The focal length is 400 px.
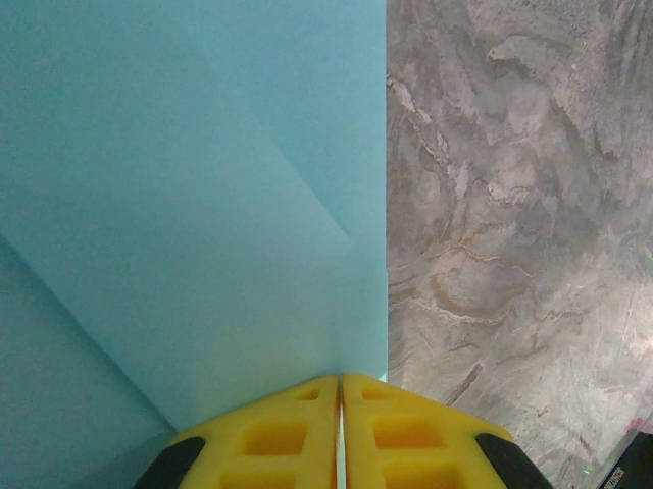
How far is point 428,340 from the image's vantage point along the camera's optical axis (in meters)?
0.115

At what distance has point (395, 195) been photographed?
9.2cm

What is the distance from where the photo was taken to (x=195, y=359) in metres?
0.067

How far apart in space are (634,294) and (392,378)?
0.233 metres

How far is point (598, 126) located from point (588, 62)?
3.0cm

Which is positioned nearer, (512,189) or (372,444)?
(372,444)

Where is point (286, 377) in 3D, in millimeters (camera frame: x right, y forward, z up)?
(-9, 81, -27)

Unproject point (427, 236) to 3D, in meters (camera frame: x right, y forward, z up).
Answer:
(0.025, 0.103, 0.002)

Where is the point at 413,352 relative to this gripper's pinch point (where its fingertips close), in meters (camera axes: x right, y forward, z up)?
(0.022, 0.019, 0.005)

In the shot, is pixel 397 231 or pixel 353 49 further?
pixel 397 231

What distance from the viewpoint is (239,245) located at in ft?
0.222

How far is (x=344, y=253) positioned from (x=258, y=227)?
21 mm

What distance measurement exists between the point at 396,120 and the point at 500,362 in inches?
4.20

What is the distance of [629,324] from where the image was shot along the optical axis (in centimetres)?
26.7

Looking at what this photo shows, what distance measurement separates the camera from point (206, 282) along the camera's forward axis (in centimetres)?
6.5

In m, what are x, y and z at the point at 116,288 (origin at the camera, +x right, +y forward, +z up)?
(-0.031, 0.057, -0.006)

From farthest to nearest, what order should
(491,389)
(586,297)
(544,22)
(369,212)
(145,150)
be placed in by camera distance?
(586,297)
(491,389)
(544,22)
(369,212)
(145,150)

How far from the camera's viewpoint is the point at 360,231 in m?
0.086

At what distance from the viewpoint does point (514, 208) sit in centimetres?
12.9

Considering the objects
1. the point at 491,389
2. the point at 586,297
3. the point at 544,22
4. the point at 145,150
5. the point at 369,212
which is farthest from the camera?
the point at 586,297

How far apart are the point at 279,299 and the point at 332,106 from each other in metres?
0.037

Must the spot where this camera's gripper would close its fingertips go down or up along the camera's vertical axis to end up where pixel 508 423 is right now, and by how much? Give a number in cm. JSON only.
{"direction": "down", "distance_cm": 4.1}

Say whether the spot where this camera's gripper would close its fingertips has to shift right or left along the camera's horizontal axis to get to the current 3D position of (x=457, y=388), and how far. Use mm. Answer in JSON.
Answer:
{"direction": "right", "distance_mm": 41}

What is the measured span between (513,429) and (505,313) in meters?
0.068

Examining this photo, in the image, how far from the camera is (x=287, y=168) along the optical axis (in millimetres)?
70

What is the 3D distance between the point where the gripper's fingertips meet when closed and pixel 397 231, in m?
0.041

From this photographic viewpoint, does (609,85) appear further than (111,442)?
Yes
